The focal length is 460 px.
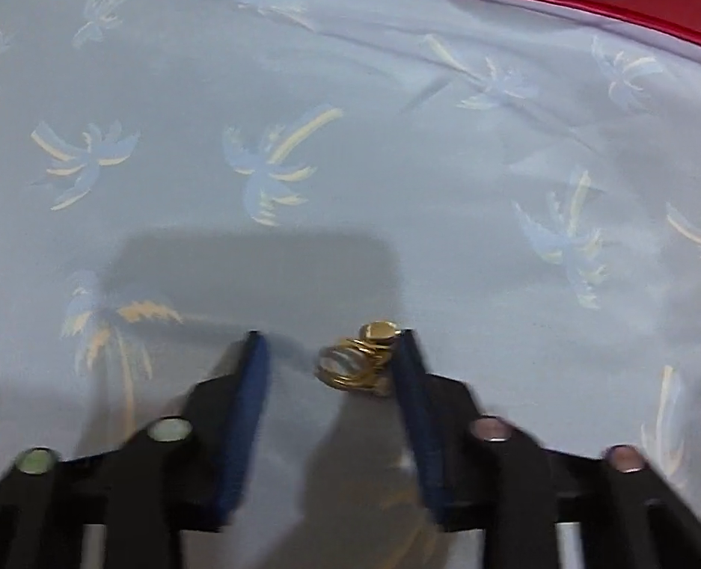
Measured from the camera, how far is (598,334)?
0.452 ft

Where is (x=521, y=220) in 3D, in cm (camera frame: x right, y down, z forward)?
(5.9, -2.1, 15.1)

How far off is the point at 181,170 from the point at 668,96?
23.3 cm

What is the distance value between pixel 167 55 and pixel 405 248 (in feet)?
0.433

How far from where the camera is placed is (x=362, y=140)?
6.24 inches

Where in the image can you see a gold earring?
[358, 360]

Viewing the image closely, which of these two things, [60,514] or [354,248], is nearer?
[60,514]

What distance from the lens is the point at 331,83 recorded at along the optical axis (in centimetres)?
16.7

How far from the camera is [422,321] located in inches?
5.40

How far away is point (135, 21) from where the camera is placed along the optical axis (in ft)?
0.582

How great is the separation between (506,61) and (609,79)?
5.6 cm

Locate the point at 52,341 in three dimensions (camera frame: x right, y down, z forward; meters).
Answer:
(-0.095, 0.021, 0.126)

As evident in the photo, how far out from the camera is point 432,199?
5.97 inches

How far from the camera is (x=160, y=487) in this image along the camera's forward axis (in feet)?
0.211

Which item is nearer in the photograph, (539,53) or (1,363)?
(1,363)

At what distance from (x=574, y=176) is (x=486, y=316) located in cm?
7.0

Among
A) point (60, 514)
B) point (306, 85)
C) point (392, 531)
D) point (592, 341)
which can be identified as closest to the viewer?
point (60, 514)

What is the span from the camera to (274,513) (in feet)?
0.379
